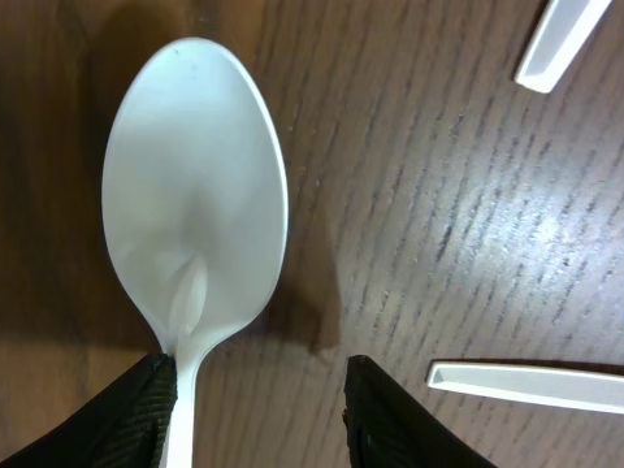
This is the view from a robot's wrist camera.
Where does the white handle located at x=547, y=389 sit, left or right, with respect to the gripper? Right
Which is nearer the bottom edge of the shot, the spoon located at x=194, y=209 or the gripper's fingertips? The gripper's fingertips
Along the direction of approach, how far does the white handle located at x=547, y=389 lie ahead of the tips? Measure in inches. 0.4 in
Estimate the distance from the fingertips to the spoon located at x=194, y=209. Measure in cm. 4.2 cm
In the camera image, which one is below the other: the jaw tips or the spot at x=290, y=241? The jaw tips
